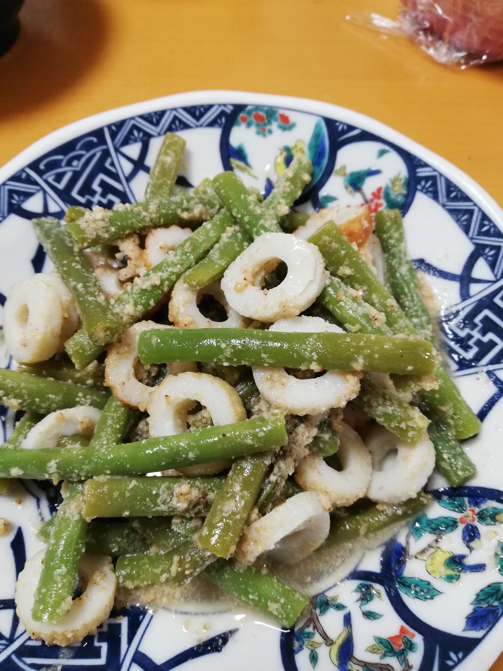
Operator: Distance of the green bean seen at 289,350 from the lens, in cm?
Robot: ~14.0 centimeters
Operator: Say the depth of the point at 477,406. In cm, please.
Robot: ~15.9 centimeters
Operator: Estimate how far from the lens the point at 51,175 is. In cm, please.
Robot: ~18.5 centimeters
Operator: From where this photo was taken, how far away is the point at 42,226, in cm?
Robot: ~16.9 centimeters
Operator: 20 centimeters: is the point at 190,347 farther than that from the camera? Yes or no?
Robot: No
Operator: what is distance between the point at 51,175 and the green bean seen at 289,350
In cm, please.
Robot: ~9.3 centimeters
